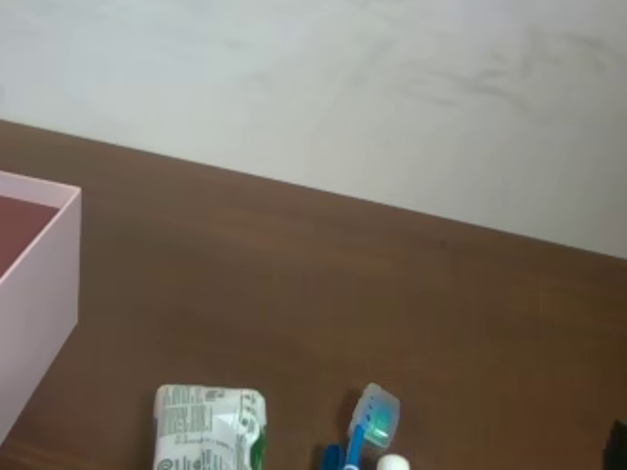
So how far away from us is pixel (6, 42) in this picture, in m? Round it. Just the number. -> 0.59
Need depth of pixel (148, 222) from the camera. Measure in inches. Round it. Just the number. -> 20
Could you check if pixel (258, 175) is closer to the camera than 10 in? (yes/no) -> no
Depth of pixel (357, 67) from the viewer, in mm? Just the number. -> 580
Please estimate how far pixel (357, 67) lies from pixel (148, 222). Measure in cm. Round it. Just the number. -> 24
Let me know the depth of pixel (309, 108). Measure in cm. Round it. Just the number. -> 60
